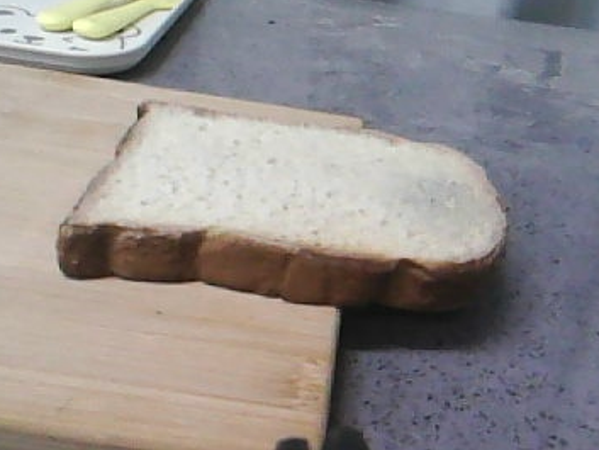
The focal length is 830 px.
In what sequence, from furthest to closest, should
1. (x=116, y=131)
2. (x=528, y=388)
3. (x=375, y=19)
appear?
(x=375, y=19) → (x=116, y=131) → (x=528, y=388)

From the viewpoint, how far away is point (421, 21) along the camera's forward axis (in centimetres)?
67.3

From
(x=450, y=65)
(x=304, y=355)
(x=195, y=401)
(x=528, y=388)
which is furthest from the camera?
(x=450, y=65)

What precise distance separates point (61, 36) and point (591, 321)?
35.5 cm

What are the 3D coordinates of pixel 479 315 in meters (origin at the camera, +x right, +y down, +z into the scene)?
(0.063, 0.031, 0.289)

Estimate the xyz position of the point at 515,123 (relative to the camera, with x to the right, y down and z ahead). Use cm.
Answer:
(12.3, -5.8, 47.8)

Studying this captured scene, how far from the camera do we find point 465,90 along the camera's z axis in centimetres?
52.1

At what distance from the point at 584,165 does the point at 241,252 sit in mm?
246

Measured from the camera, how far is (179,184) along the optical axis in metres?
0.277

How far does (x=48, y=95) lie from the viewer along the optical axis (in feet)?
1.245

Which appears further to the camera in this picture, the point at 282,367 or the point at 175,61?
the point at 175,61

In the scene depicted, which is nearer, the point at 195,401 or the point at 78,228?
the point at 195,401

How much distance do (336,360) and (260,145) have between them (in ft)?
0.310

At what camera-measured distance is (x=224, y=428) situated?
7.85 inches

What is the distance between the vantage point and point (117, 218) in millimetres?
252

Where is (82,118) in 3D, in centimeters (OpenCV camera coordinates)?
(-9.3, -4.5, 36.3)

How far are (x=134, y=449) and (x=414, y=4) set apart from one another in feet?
2.008

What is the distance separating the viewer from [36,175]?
0.310m

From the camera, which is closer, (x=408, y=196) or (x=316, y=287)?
(x=316, y=287)

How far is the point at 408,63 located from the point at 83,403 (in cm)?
40.8

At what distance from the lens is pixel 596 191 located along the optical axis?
1.317 feet

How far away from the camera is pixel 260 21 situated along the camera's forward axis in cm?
61.2

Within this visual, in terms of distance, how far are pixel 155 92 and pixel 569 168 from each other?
0.683 feet
